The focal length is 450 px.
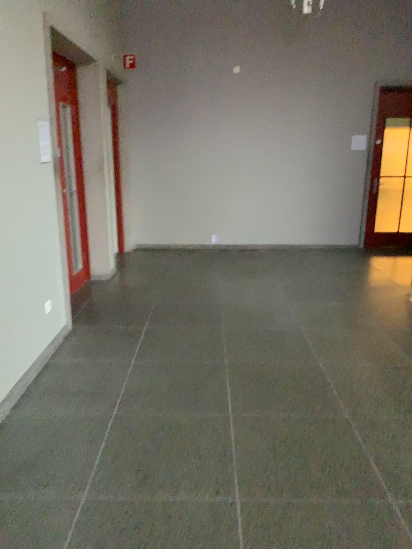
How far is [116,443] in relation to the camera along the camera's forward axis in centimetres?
240

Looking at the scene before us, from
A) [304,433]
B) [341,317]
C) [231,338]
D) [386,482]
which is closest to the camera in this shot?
[386,482]

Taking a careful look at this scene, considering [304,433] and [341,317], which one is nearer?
[304,433]

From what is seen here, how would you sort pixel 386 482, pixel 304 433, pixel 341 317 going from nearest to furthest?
1. pixel 386 482
2. pixel 304 433
3. pixel 341 317

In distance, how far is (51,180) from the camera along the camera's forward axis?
3.53 m

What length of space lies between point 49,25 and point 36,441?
9.82 feet

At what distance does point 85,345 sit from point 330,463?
212 cm

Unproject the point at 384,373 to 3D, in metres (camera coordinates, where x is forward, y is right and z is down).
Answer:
(3.20, 1.26, 0.74)

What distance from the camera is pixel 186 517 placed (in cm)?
192

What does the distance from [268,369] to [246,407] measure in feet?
1.82

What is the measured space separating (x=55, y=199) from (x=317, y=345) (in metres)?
2.41

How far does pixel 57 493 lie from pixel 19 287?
1.36m

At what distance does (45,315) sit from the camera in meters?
3.35

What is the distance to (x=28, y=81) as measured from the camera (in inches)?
120

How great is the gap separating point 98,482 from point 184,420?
0.64 m

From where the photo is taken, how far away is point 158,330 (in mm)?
3943

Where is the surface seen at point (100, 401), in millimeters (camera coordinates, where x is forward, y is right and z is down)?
(2812, -646, 821)

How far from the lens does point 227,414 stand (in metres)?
2.69

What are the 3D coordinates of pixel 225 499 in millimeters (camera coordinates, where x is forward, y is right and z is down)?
(2025, 90, 1031)

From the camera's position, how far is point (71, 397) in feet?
9.37

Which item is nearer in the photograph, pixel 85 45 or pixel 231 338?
pixel 231 338

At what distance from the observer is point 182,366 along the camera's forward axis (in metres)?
3.29

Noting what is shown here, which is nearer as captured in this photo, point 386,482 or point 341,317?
point 386,482
